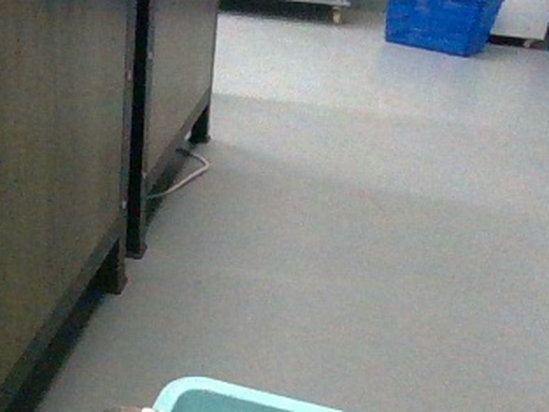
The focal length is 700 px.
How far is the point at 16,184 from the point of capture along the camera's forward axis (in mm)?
613

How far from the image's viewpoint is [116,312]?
38.20 inches

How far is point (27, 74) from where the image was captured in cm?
61.2

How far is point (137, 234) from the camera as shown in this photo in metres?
1.105

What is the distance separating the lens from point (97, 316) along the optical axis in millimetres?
955

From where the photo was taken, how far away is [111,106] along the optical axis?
0.886 metres

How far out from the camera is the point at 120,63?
35.41 inches

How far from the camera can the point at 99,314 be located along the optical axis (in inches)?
37.80
